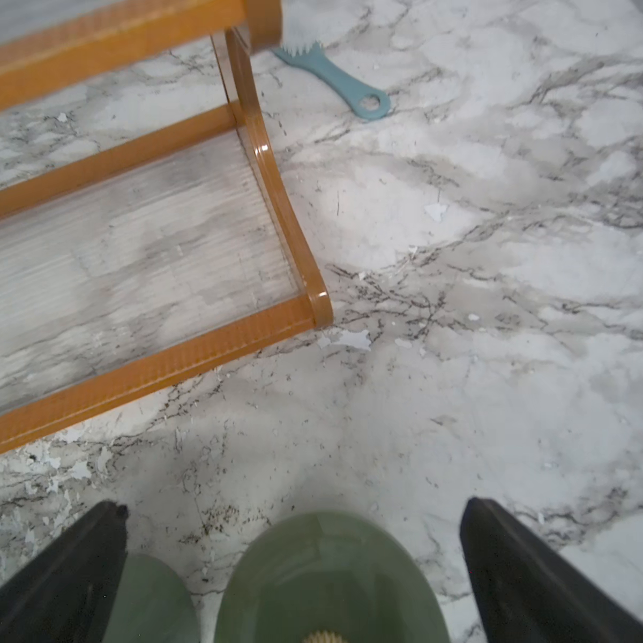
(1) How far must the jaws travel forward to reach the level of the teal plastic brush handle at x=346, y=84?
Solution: Approx. 29.0 centimetres.
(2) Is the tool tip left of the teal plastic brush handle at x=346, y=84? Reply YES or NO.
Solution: YES.
